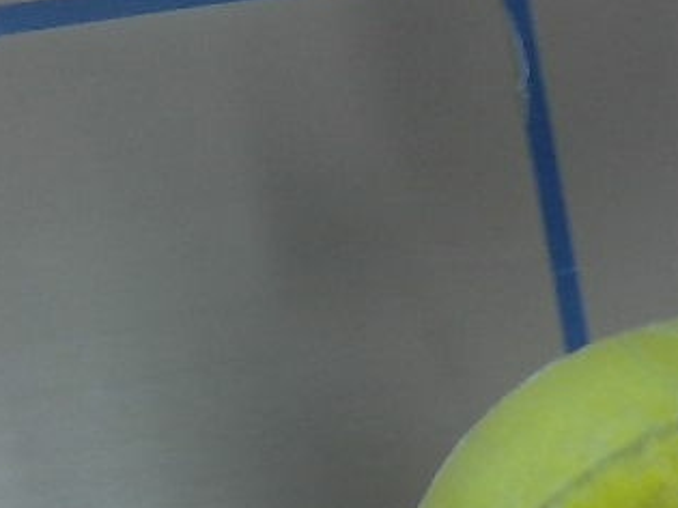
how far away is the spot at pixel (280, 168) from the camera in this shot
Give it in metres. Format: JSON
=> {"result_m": 0.334}
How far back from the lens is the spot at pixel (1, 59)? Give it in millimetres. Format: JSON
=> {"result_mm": 326}
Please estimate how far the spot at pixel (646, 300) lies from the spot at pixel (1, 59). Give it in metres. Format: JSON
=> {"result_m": 0.229}
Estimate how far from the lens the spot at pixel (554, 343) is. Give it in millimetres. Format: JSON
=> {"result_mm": 342}
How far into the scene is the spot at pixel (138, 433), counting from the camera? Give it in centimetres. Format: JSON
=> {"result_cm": 33.3}
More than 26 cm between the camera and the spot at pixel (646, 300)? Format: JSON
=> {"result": true}
